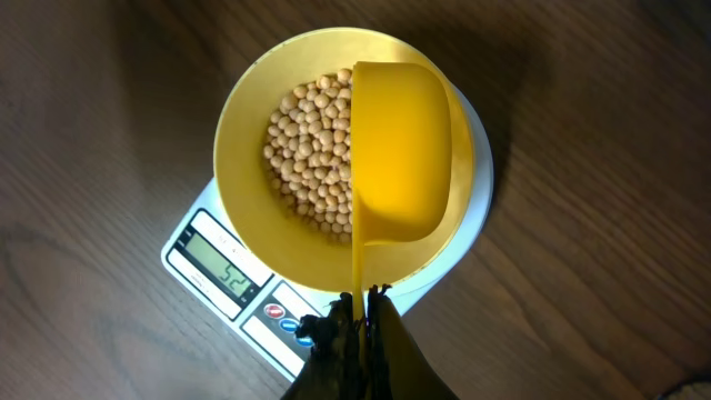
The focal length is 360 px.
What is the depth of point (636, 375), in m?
0.239
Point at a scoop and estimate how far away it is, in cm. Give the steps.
Pixel: (401, 129)
Edge pixels: (352, 191), (448, 191)
Apparent size = 448 - 352 = 96 px
Real size ≈ 2.8 cm
Distance = focal length × real size / apparent size = 360 × 2.8 / 96 = 10.5 cm
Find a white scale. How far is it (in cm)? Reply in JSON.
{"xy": [260, 303], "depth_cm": 25.0}
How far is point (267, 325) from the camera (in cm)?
25.3
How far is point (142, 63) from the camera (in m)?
0.251
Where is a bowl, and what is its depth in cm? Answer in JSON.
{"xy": [309, 260], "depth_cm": 18.9}
